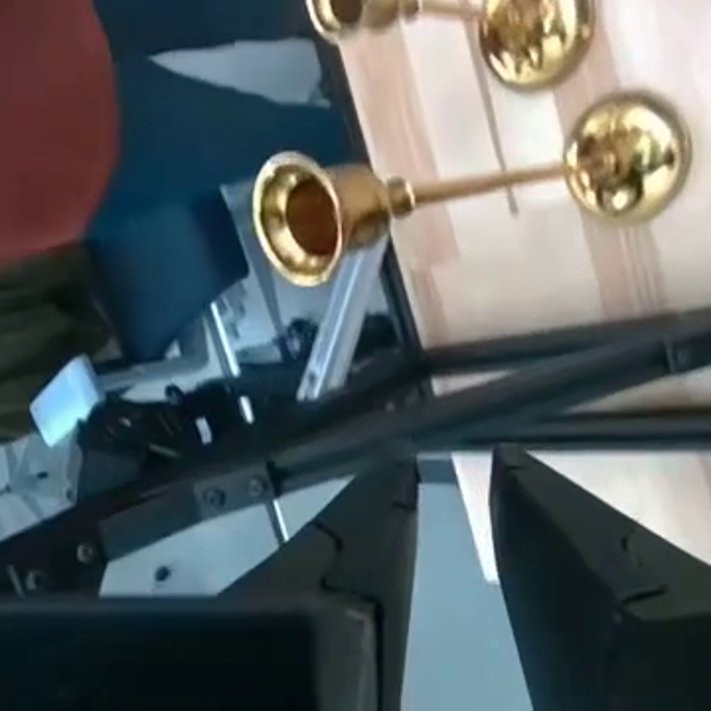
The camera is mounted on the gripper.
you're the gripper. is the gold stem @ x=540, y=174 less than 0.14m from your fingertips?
Nope.
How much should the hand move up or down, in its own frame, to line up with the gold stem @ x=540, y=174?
0.025m up.
